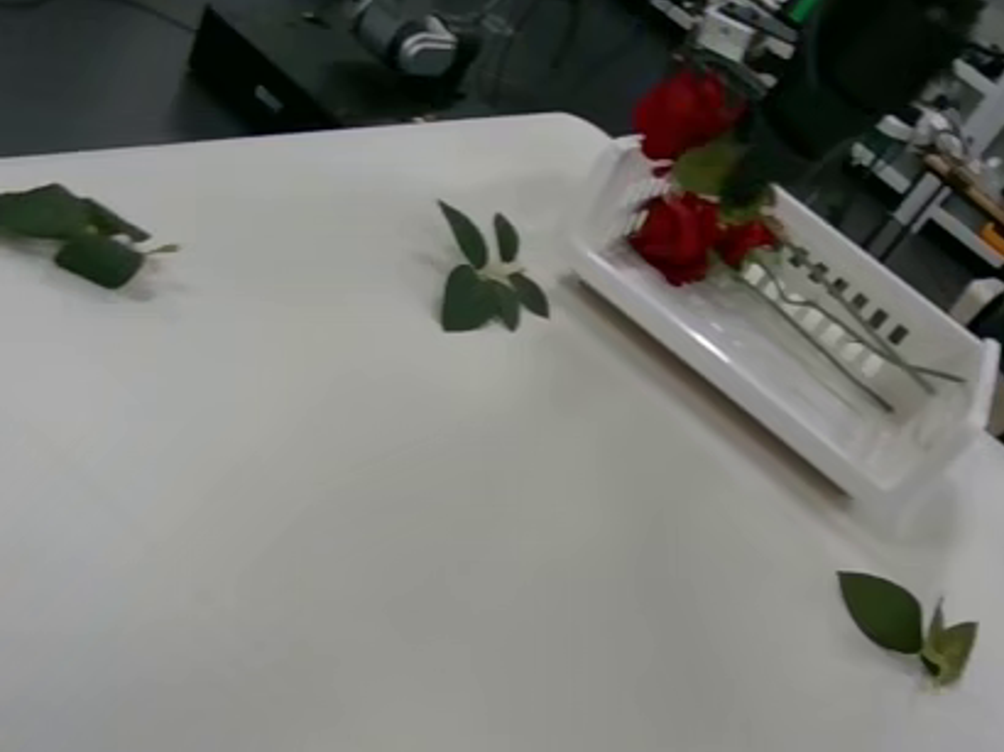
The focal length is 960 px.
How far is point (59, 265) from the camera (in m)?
0.510
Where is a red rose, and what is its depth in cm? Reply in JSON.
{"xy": [679, 238], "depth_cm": 88.7}
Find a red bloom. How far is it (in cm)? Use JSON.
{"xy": [691, 109], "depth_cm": 67.7}
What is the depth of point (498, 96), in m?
3.426
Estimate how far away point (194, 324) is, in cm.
53.2
